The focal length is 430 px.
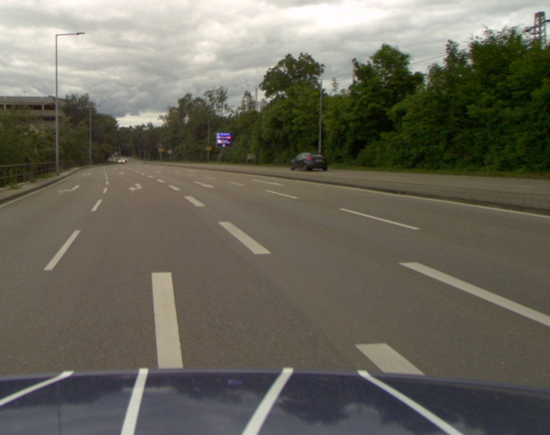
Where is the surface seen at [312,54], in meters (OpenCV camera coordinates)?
(4.02, -19.35, 52.27)

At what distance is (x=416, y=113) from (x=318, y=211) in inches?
819

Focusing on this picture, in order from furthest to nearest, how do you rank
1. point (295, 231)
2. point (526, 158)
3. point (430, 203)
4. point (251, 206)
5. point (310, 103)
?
point (310, 103) → point (526, 158) → point (430, 203) → point (251, 206) → point (295, 231)

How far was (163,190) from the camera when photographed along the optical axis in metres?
18.2

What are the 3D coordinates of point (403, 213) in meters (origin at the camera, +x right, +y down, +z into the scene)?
(2.87, -0.16, 11.92)

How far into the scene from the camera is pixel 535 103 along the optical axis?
24.1 m

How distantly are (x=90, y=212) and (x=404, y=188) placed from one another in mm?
11331

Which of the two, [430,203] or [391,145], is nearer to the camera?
[430,203]

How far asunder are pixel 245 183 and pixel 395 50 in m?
20.5

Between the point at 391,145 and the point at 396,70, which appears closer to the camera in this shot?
the point at 391,145

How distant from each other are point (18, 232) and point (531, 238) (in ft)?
32.1

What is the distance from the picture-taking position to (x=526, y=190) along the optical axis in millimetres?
17775

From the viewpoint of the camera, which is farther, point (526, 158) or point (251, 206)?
point (526, 158)

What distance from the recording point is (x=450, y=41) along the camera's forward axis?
2877cm

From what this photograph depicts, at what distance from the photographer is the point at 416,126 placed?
99.1 ft

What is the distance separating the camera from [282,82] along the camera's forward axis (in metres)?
51.8

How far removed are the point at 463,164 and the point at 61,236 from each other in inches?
983

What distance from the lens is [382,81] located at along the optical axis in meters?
36.3

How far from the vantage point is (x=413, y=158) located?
31.8 metres

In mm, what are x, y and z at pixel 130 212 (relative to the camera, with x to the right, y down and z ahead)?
(-4092, -61, 11623)

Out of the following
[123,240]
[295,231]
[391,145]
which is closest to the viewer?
[123,240]

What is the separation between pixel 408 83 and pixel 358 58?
4.17 meters

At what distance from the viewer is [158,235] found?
27.8 feet
